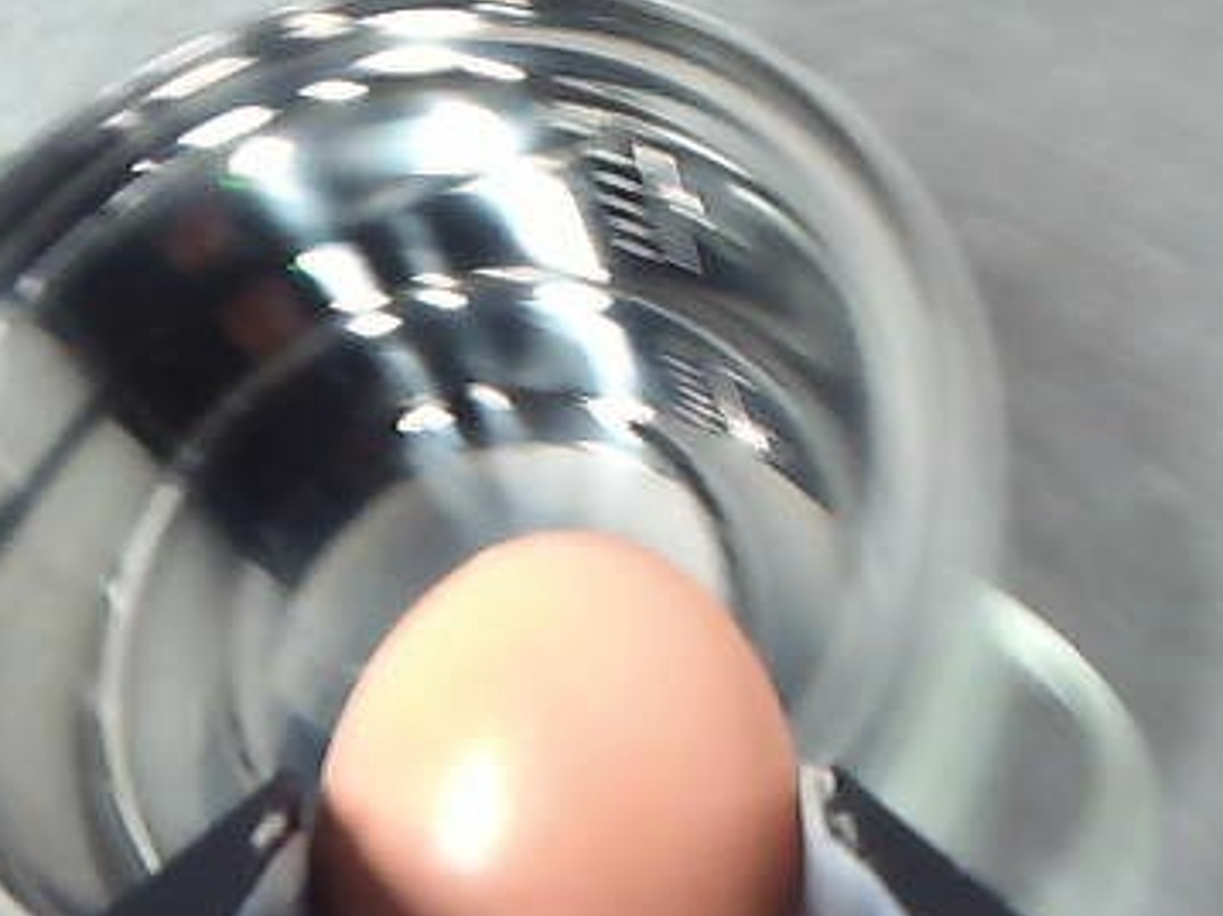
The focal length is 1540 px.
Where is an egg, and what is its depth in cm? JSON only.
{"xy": [558, 777], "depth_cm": 11.1}
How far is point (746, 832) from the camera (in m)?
0.12
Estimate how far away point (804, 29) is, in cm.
49.2
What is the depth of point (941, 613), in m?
0.26
